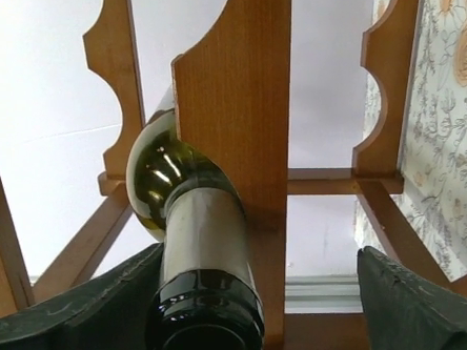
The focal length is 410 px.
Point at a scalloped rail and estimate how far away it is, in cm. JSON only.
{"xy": [109, 40], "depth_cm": 31.1}
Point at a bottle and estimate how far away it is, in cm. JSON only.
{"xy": [205, 327], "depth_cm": 9.5}
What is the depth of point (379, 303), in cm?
12.7
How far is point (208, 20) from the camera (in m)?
0.45
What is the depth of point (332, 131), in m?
0.51
